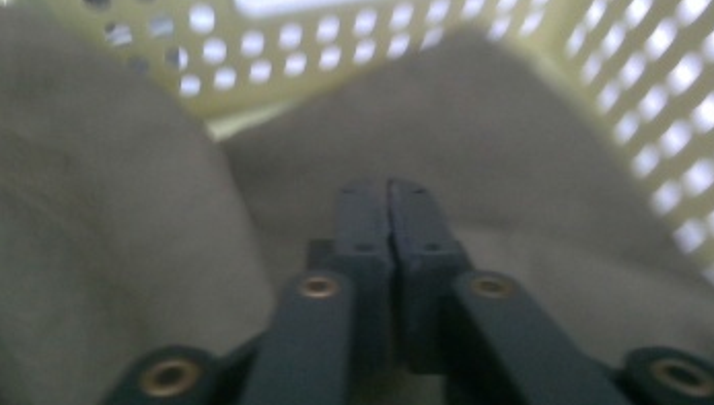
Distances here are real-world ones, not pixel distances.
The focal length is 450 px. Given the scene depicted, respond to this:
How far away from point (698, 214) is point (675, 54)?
5.3cm

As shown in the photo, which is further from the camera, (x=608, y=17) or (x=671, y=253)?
(x=608, y=17)

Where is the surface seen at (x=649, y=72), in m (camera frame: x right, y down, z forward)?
(0.103, -0.046, 0.160)

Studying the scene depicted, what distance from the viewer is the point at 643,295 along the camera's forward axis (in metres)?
0.13

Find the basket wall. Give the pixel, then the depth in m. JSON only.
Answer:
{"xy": [525, 35], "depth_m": 0.199}

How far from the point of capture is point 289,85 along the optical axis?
190 millimetres

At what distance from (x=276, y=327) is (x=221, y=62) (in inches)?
5.44

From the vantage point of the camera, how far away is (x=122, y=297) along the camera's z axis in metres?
0.12

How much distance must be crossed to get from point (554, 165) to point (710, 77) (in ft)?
0.17

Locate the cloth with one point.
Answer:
[54,198]

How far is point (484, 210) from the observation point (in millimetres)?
163

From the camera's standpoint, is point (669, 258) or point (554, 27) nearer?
point (669, 258)

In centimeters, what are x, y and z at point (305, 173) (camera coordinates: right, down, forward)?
(-2.0, -1.1, 17.3)

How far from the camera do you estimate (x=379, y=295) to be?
8.1 cm

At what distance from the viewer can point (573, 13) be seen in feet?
0.61

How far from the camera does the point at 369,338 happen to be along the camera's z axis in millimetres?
79

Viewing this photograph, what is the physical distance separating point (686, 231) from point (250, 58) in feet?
0.55

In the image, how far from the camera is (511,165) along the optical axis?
0.17 m

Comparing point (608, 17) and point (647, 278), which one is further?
point (608, 17)
